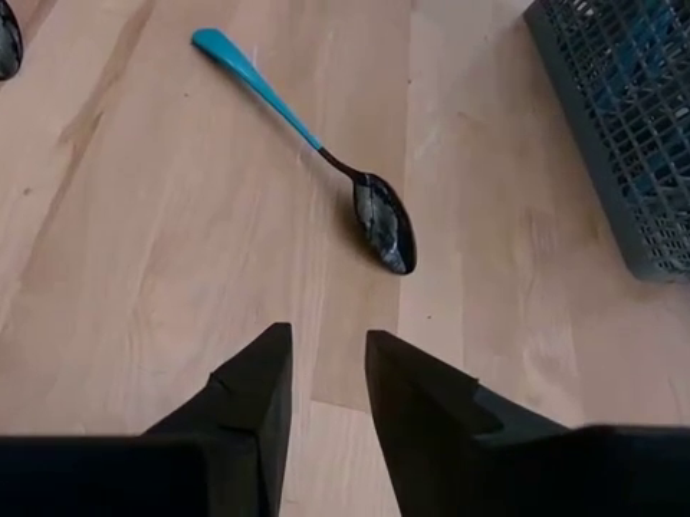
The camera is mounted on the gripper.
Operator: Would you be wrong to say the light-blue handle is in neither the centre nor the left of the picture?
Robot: Yes
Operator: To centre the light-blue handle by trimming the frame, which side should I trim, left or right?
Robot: Right
